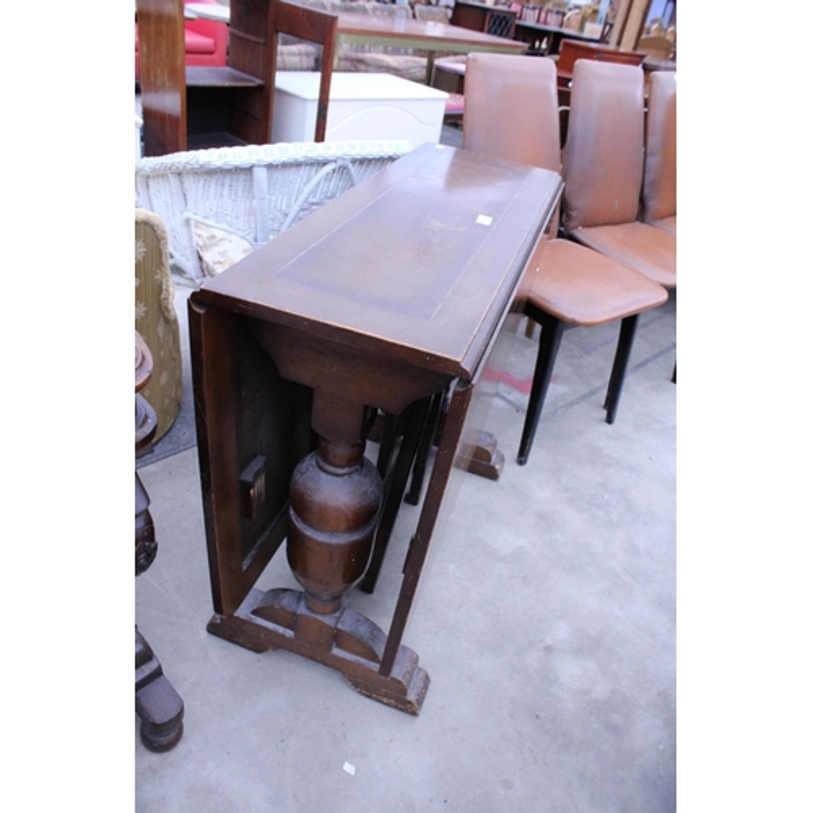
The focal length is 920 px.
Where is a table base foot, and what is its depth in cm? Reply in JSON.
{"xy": [327, 644], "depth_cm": 187.5}
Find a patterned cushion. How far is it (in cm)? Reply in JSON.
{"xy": [156, 317], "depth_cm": 218.0}
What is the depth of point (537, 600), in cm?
217.4
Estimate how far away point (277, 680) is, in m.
1.887
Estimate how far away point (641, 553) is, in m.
2.386
